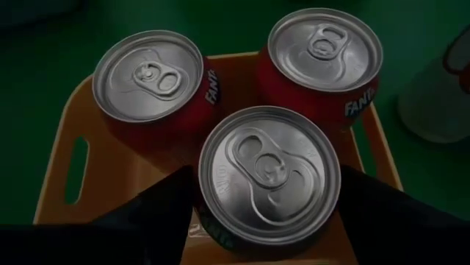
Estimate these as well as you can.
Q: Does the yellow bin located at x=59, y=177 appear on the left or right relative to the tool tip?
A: From the hand's current position, the yellow bin located at x=59, y=177 is to the left.
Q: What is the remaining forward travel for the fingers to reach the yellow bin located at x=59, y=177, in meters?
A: Counting only the direction the gripper points, the yellow bin located at x=59, y=177 is ahead of the jaw tips by 0.039 meters.
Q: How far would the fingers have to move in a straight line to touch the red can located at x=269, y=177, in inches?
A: The Euclidean distance from the gripper fingertips to the red can located at x=269, y=177 is 1.1 inches.
